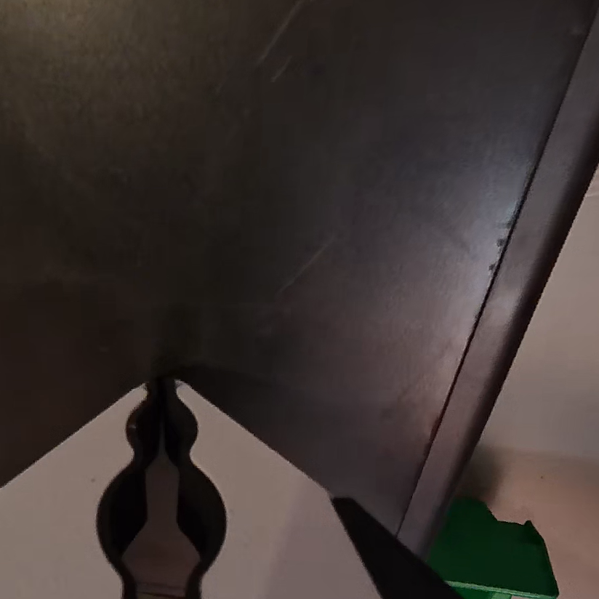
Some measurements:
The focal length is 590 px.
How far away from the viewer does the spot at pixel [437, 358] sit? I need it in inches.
5.9 inches

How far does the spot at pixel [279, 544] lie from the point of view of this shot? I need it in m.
0.083 metres

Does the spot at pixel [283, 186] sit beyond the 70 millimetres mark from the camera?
Yes

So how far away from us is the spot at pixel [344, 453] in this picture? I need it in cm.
15.6 centimetres

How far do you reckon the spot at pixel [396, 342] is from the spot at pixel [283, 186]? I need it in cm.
4.5 centimetres

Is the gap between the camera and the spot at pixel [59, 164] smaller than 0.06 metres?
No

